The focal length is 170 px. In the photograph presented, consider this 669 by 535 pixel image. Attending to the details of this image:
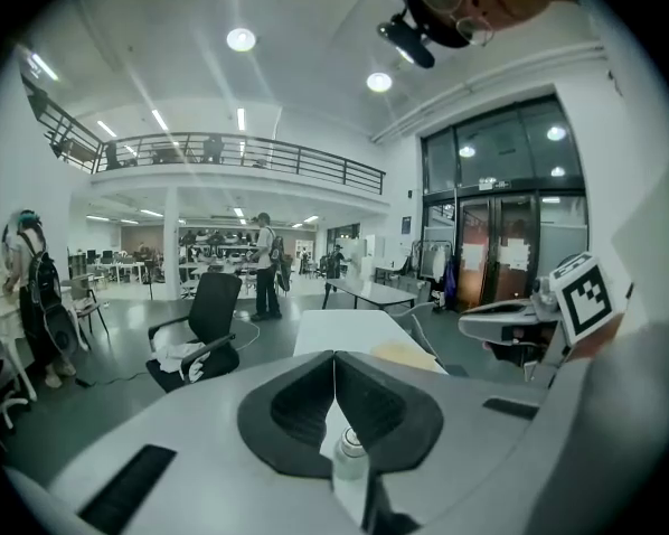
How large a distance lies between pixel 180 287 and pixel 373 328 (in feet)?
13.161

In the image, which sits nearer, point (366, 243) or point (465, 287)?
point (465, 287)

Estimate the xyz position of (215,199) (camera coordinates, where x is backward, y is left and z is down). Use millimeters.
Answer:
(-3190, 2667, -1544)

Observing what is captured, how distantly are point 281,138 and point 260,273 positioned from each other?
3133mm

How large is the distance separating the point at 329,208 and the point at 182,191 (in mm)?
3388

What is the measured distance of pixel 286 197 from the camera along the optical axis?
3488 millimetres

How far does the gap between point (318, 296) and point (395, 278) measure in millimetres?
1901

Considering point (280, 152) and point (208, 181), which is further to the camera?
point (280, 152)

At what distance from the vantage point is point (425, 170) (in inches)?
143.74

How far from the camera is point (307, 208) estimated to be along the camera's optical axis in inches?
166.54

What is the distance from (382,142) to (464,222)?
10.789ft

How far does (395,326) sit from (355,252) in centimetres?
406.3

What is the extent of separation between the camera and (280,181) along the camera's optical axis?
322.7cm

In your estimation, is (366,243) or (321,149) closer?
(321,149)

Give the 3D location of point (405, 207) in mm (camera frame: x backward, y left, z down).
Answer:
(-3938, -1773, -1503)

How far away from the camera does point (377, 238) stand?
456.0cm

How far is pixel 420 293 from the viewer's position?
3277mm

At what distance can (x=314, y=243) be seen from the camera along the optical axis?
5037mm

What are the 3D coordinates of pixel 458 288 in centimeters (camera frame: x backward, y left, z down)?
(-308.8, -259.7, 42.1)

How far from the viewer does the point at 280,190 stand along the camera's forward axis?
3262 millimetres

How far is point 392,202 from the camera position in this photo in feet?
14.097
